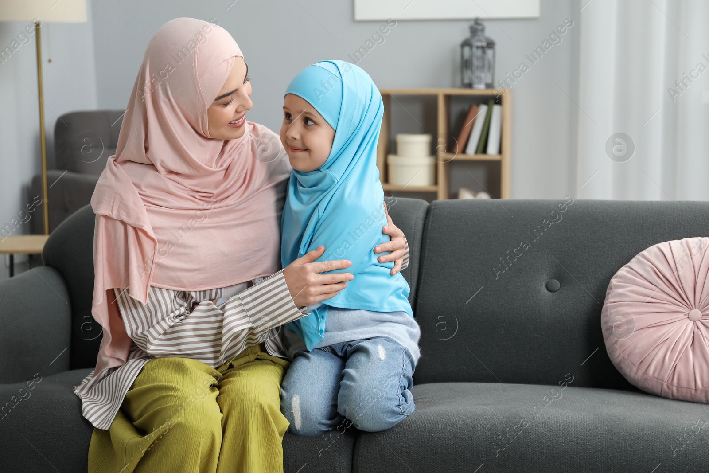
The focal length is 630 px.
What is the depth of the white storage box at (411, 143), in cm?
360.0
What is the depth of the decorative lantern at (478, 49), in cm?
355.9
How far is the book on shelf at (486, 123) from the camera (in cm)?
355.7
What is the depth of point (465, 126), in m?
3.582
